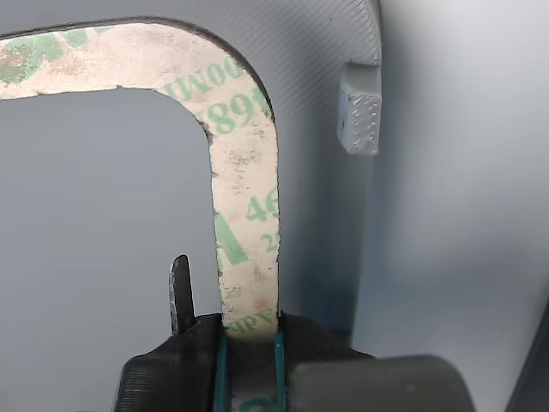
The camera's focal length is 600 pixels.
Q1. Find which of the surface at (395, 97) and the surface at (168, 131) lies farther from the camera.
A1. the surface at (395, 97)

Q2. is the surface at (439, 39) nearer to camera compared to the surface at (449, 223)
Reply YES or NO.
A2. YES

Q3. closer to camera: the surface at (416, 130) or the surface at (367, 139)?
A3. the surface at (367, 139)

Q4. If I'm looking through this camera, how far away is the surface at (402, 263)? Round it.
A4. 21cm

